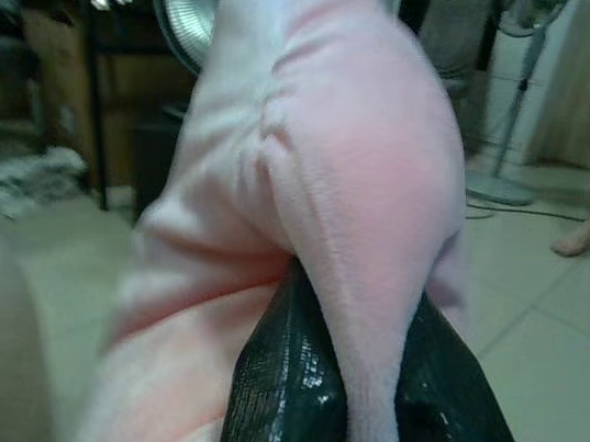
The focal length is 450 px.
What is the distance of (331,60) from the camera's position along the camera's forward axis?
0.379ft

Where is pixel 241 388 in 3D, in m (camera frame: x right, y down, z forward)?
(-0.007, 0.022, 0.060)

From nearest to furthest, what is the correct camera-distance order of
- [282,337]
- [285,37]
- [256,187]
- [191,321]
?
[282,337] → [256,187] → [191,321] → [285,37]

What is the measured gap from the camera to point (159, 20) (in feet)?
3.42

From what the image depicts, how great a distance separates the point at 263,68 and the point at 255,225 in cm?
7.0

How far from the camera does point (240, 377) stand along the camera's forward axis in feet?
0.20

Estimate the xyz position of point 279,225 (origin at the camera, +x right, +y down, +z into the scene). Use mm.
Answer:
(-3, 1, 81)

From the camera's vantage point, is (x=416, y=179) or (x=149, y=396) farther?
(x=149, y=396)

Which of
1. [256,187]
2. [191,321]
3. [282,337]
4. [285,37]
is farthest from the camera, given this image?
[285,37]

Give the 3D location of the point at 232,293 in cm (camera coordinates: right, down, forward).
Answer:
(-1.6, 1.8, 11.4)

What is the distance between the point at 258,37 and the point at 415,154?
0.10 m

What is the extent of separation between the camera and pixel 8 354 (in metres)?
0.32

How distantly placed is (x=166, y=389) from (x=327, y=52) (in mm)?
94

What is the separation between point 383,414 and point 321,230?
2.6 centimetres

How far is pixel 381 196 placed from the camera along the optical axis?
67mm

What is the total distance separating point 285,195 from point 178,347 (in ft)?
0.19

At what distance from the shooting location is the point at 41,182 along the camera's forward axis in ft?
4.17

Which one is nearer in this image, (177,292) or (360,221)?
(360,221)

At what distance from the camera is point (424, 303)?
6.4 cm

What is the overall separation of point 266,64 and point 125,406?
0.11 metres

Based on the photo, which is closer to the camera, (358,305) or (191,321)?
(358,305)

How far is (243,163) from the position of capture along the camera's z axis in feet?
0.31

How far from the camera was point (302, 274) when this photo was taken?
6.7 centimetres
